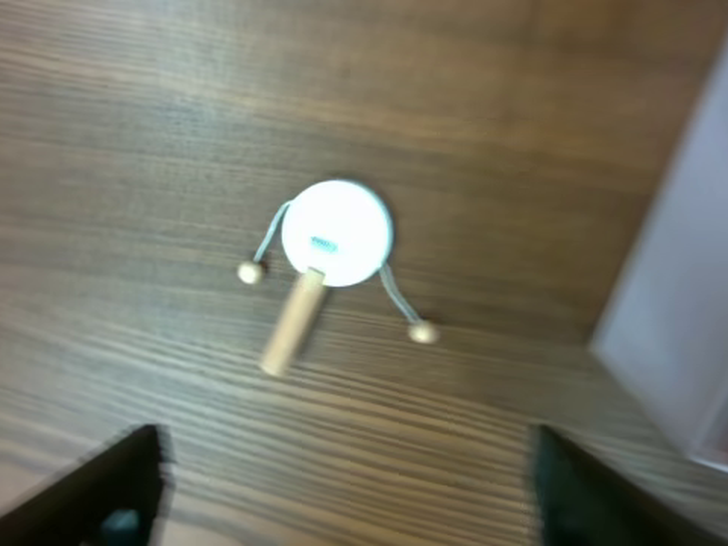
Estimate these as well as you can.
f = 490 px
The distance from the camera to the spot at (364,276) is 9.3 inches.
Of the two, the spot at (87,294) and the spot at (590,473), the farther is the spot at (87,294).
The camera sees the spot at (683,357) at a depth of 6.9 inches.
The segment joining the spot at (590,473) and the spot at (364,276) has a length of 6.6 inches.
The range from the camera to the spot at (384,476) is 10.8 inches.
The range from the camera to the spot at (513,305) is 9.5 inches.
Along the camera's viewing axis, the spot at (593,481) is 2.9 inches out.
